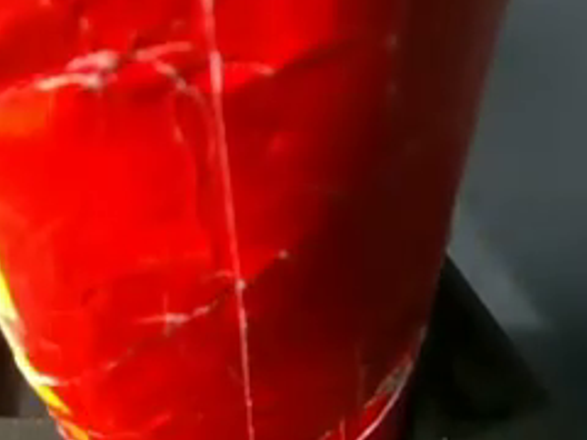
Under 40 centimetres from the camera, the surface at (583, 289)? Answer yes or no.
yes
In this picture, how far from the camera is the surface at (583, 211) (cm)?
22.5 centimetres
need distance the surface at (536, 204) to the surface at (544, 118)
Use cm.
3.2 centimetres
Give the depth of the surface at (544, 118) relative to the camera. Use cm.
24.5 centimetres
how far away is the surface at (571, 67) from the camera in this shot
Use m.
0.257 metres
